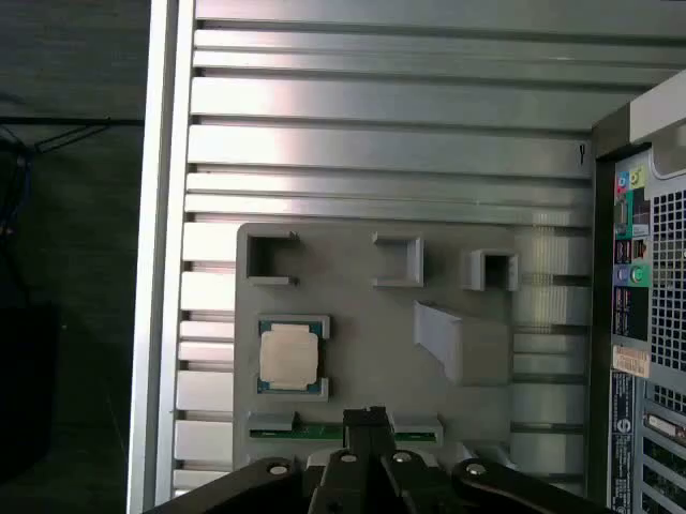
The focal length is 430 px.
<question>How far is the spot at (x=31, y=208) from where the picture was taken?</question>
<answer>1.194 m</answer>
<question>Do you have the green strip in sight? (Y/N)</question>
<answer>Y</answer>
<question>Between the grey tray at (x=353, y=331) and the spot at (x=551, y=372), how far is it?</question>
<answer>0.163 m</answer>
<question>If I'm looking through this camera, how far away is the spot at (x=298, y=248)?</question>
<answer>0.336 m</answer>
